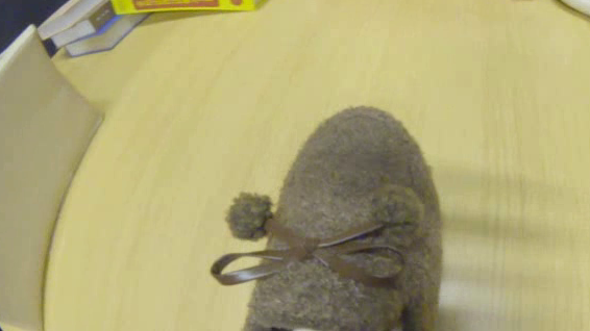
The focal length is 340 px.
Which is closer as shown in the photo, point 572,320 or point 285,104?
point 572,320

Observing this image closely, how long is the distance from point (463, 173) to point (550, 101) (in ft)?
0.418

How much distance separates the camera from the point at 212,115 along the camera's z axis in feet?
0.914

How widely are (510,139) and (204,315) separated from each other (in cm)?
25.0

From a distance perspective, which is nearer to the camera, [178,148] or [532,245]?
[532,245]

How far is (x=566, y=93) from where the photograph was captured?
0.223 metres

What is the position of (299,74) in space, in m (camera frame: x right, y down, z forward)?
(-0.001, -0.091, 0.289)

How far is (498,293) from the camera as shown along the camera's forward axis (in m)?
0.148

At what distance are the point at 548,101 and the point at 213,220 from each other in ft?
0.935

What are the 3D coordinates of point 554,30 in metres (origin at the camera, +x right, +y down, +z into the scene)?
(0.273, -0.198, 0.276)

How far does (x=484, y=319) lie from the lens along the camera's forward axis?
5.56 inches

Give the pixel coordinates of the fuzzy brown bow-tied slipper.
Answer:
[344, 237]

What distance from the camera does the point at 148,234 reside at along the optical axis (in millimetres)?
223

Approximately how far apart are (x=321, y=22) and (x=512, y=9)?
23.2 centimetres

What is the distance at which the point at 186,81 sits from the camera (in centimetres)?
32.0

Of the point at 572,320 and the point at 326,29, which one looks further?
the point at 326,29

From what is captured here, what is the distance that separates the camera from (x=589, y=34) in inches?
10.38

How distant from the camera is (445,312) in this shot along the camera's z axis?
0.149 m
